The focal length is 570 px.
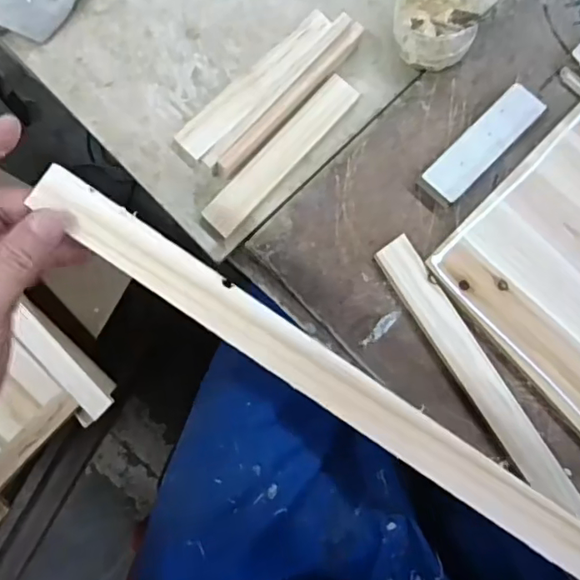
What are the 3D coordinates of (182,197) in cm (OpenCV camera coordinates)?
(-8.4, -7.2, 44.2)

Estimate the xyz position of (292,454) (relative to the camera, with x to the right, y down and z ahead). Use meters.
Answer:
(0.002, 0.150, 0.517)

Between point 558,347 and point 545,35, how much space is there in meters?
0.26

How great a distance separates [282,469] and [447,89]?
35.4cm

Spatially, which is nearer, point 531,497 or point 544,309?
point 531,497

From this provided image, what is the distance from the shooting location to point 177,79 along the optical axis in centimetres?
45.3

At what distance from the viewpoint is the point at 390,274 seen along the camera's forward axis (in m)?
0.43

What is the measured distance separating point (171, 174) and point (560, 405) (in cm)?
34.2

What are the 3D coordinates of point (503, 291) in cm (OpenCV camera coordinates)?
(16.1, 0.1, 42.6)

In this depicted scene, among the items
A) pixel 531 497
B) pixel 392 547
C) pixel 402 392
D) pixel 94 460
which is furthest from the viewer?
pixel 94 460

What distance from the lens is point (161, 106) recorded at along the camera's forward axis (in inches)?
17.68

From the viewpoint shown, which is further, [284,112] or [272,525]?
[272,525]

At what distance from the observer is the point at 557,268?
16.94 inches

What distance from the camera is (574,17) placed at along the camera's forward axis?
0.47m

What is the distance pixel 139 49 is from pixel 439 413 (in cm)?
36.7

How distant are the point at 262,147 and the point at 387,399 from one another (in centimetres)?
22.1

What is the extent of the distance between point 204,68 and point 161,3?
0.06 metres

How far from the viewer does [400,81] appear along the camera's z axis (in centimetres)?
46.1

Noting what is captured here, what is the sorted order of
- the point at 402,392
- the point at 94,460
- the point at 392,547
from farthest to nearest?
the point at 94,460 → the point at 392,547 → the point at 402,392

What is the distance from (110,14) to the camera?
0.46 m

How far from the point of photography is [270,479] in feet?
1.67

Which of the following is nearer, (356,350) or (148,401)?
(356,350)

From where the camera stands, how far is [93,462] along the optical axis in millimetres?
1064
